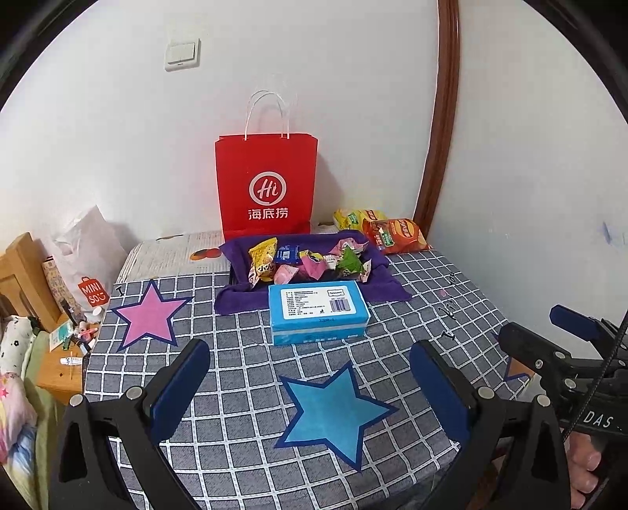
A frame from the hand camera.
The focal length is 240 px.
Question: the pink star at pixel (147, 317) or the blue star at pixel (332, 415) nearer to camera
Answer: The blue star

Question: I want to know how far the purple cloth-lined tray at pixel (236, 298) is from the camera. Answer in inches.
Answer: Around 16.4 in

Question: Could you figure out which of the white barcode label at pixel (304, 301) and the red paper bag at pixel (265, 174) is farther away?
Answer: The red paper bag

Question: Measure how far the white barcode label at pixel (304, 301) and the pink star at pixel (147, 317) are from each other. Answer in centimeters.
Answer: Around 30.8 cm

